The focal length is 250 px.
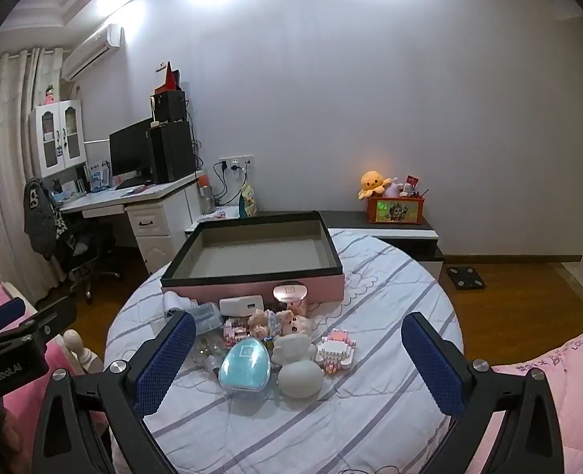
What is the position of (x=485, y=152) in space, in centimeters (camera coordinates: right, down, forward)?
(128.6, -57.9, 119.4)

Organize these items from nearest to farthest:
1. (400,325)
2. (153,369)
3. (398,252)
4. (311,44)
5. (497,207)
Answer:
(153,369) → (400,325) → (398,252) → (311,44) → (497,207)

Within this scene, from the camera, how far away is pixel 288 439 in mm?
170

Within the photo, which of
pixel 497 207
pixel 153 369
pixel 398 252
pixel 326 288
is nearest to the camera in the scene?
pixel 153 369

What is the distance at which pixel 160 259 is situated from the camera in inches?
52.57

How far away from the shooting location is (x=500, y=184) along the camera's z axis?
1.25 m

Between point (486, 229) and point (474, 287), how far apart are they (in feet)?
1.57

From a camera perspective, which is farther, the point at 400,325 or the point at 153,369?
the point at 400,325

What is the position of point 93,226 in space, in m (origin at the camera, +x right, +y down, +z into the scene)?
(-1.589, -0.099, 1.501)

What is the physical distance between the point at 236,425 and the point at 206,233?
429 millimetres

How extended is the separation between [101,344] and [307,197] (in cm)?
162.9

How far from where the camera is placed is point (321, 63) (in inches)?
47.03

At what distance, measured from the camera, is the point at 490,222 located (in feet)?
4.51

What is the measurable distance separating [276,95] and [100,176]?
68.58 inches

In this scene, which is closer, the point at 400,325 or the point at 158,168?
the point at 400,325

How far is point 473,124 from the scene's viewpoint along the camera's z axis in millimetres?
1143

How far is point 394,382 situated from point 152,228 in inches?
54.35

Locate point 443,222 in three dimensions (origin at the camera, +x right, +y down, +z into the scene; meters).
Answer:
(1.040, -0.110, 1.461)

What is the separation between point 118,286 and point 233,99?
1.64m

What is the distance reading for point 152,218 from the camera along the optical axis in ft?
3.96

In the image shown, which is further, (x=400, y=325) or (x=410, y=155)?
(x=410, y=155)

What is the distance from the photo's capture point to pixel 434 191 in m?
1.39

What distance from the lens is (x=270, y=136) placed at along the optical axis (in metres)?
1.44
